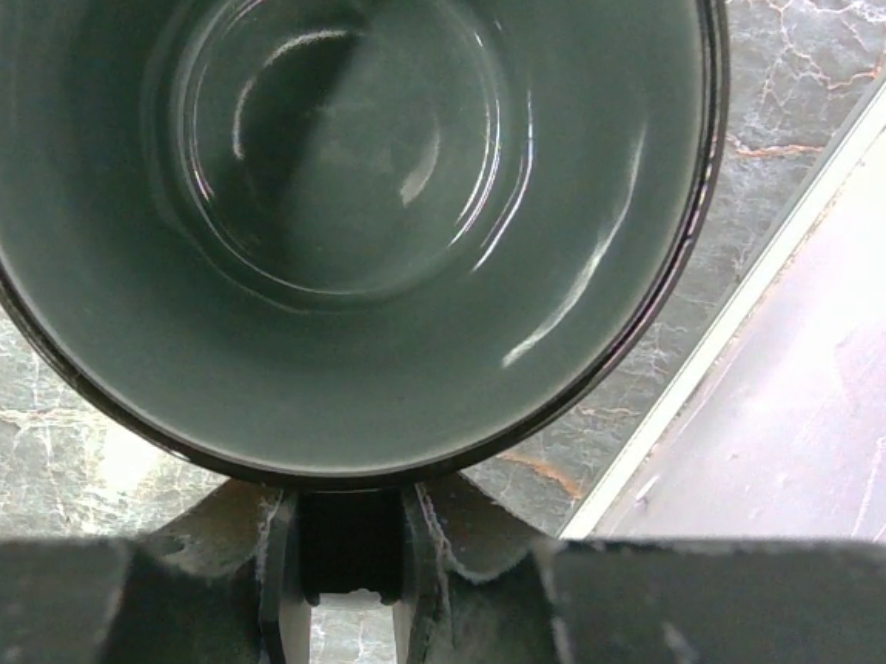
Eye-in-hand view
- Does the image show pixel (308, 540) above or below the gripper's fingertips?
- Below.
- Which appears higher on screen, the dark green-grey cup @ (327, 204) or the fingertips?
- The dark green-grey cup @ (327, 204).
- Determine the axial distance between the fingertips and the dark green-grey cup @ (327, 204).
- 1.5 in.
